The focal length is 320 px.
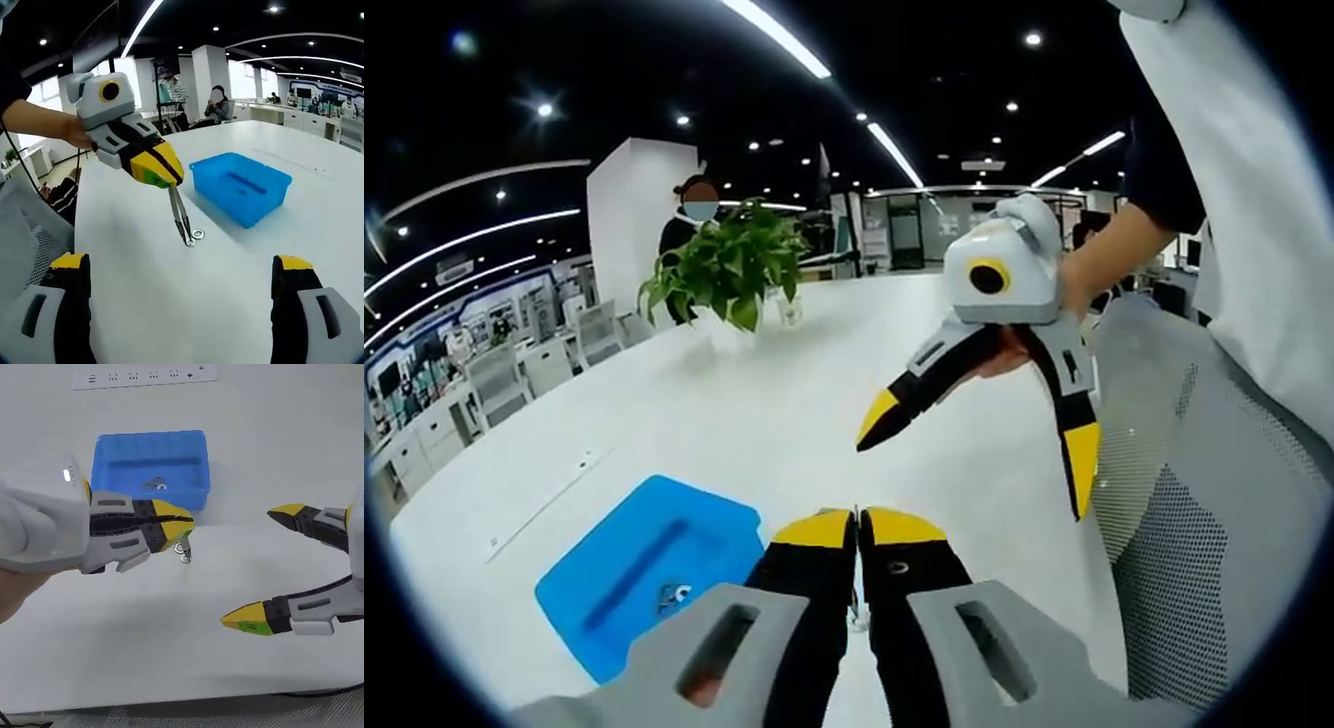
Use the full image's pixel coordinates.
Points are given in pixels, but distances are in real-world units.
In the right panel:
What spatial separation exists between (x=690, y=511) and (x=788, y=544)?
0.199 m

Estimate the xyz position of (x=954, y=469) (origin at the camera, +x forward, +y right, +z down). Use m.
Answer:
(0.281, 0.093, 0.099)

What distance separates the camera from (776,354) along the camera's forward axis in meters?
0.649

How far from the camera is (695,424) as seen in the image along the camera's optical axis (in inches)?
16.03

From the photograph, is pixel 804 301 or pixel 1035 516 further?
pixel 804 301

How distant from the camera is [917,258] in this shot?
530.1 centimetres

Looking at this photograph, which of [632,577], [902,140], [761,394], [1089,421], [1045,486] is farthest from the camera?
[902,140]

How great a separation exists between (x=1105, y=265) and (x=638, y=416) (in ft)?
2.123

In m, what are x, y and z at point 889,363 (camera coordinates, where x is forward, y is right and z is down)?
(0.549, 0.058, -0.003)

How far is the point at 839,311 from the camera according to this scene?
987mm

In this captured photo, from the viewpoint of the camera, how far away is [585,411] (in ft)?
1.555

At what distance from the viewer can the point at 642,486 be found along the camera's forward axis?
0.692 ft

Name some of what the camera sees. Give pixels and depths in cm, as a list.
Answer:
- white pillar (637,196): 224.5 cm

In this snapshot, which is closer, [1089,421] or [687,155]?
[1089,421]

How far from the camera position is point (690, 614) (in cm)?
4.3

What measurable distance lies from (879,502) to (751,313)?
0.482 m

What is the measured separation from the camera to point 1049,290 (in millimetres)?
169

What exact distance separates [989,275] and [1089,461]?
12.3 cm
